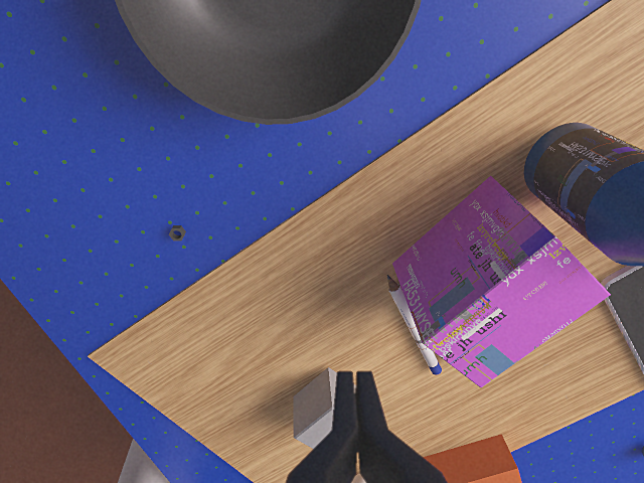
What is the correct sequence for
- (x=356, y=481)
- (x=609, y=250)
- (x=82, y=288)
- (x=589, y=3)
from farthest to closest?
(x=356, y=481) → (x=82, y=288) → (x=589, y=3) → (x=609, y=250)

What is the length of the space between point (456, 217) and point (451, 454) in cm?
25.8

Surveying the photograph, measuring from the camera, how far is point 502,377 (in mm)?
412

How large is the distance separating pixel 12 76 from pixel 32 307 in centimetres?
16.9

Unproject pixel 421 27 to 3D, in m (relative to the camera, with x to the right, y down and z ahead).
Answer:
(0.058, -0.126, 0.275)

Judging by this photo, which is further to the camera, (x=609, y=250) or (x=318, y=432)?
(x=318, y=432)

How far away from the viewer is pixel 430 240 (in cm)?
32.7

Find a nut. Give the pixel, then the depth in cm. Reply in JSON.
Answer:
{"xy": [179, 229], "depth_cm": 32.3}

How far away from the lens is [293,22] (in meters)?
0.266

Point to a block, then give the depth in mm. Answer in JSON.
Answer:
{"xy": [478, 462], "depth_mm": 433}

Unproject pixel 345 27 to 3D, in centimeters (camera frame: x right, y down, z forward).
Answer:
(1.3, -12.0, 26.3)

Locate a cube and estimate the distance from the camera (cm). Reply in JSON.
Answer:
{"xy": [315, 409], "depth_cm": 37.0}

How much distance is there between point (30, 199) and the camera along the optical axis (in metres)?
0.311

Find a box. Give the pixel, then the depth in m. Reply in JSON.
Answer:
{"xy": [492, 284], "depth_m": 0.255}

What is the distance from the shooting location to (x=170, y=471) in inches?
17.70

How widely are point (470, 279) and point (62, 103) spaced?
265mm

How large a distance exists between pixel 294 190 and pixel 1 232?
204 mm

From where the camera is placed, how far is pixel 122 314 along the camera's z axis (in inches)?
14.15

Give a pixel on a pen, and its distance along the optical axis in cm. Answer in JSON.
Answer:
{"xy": [409, 321], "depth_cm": 36.5}

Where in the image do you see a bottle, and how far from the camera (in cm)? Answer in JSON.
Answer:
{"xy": [592, 187], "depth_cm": 24.9}

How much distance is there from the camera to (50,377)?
1173 mm

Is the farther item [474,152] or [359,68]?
[474,152]

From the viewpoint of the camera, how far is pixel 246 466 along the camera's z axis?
1.470 feet
